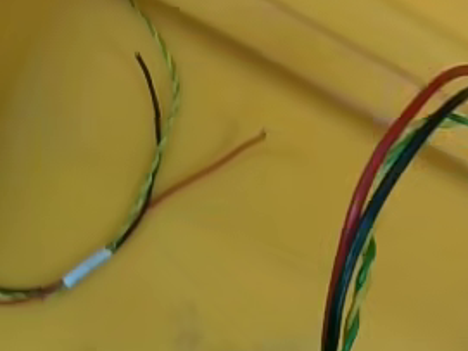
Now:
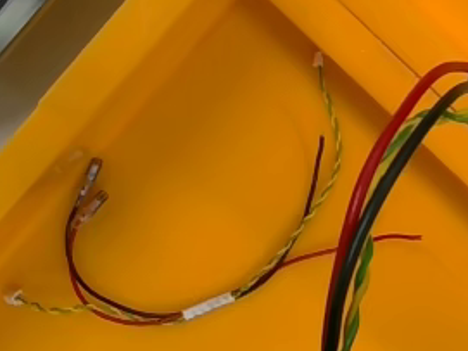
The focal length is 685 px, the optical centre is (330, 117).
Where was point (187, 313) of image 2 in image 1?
[68, 279]
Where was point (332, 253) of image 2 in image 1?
[196, 179]
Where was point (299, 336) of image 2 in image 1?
[190, 275]
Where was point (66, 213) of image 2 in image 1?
out of view
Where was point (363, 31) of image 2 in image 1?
out of view
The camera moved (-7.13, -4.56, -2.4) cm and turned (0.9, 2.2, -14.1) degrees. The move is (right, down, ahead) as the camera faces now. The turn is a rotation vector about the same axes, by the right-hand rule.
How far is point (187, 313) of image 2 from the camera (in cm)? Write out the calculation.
Match in image 1: (68, 279)
Lens distortion: small
With the camera's turn undone = (68, 279) rotated by (-0.9, -2.2, 14.1) degrees = (3, 220)
Parallax in x = 3 - 187 = -184 px
Pixels from centre = 3 - 330 = -327 px
Depth = (focal length · move right - pixels from centre · move ahead) / parallax = (685 · (-7.13) - (-327) · (-2.4)) / (-184) = (-4884.05 - 784.8) / (-184) = -5668.85 / (-184) = 30.8 cm
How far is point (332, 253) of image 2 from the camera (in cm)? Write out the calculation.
Match in image 1: (196, 179)
Lens distortion: small
With the camera's turn undone = (196, 179) rotated by (-0.9, -2.2, 14.1) degrees = (156, 152)
Parallax in x = 156 - 332 = -176 px
Pixels from centre = 156 - 330 = -174 px
Depth = (focal length · move right - pixels from centre · move ahead) / parallax = (685 · (-7.13) - (-174) · (-2.4)) / (-176) = (-4884.05 - 417.6) / (-176) = -5301.65 / (-176) = 30.1 cm
